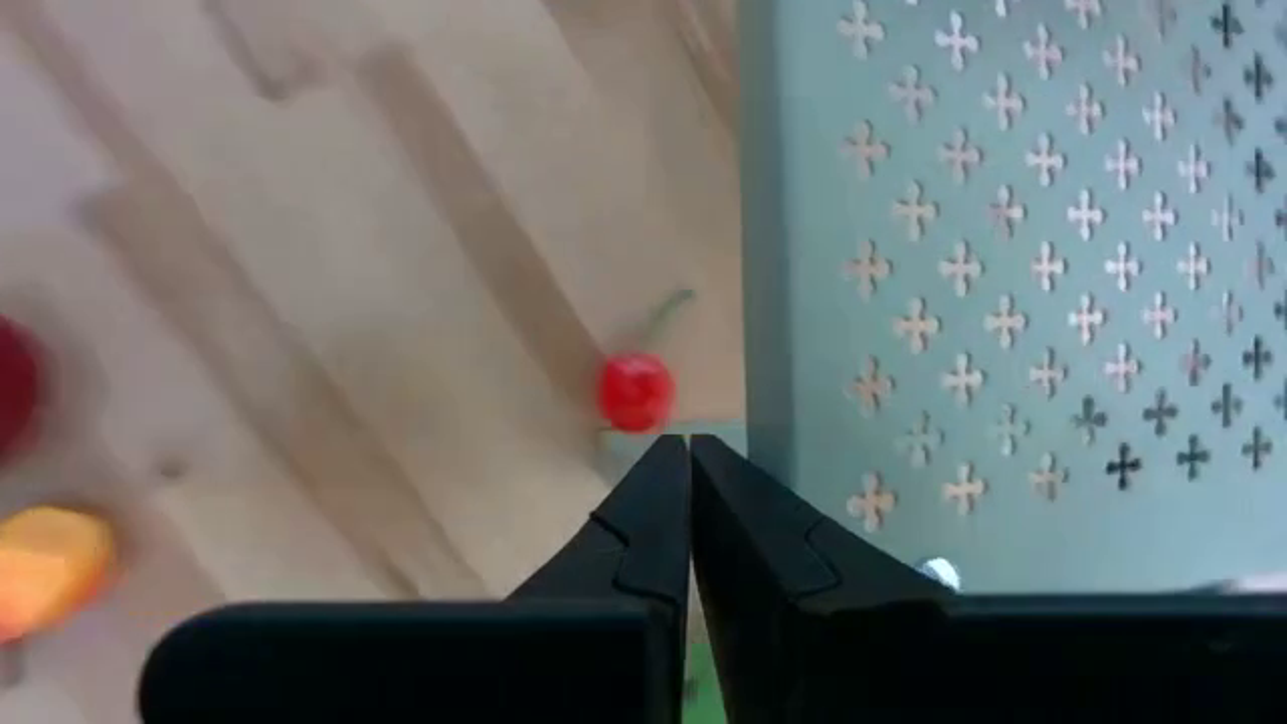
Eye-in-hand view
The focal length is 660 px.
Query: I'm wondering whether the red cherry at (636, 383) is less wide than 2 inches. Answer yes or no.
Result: yes
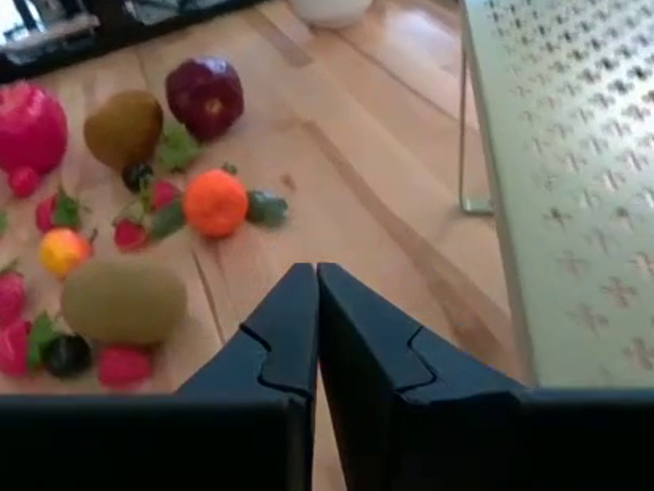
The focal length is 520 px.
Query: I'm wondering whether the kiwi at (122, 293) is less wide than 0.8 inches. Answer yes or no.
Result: no
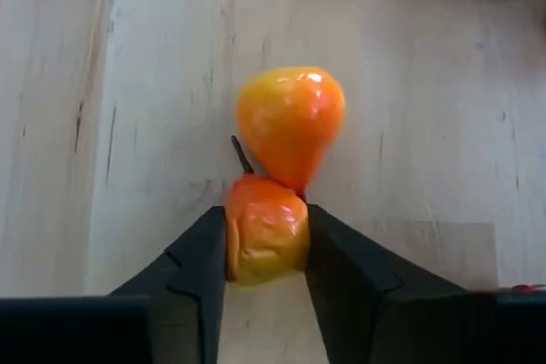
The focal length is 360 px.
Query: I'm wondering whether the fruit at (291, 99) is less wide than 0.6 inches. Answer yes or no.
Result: no
